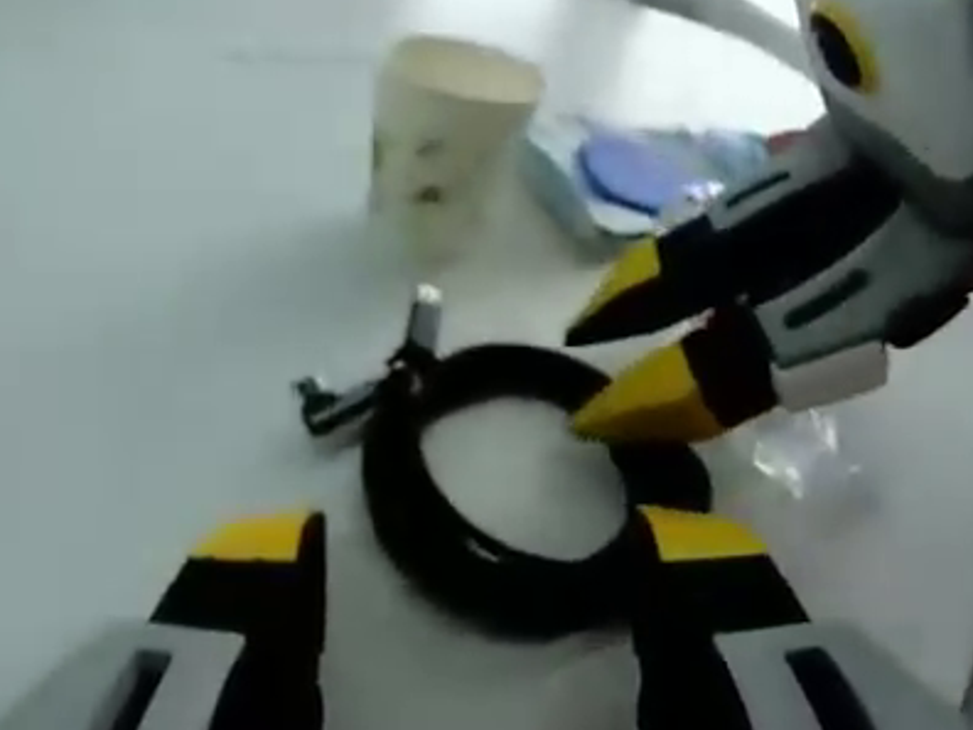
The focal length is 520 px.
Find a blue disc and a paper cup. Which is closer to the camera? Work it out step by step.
Blue disc: pixel (635, 173), depth ≈ 31.4 cm
Paper cup: pixel (455, 99), depth ≈ 16.4 cm
Compare the depths: 16.4 < 31.4
Answer: paper cup
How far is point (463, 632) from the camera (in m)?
0.115
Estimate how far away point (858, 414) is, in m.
0.222
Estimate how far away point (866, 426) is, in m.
0.215
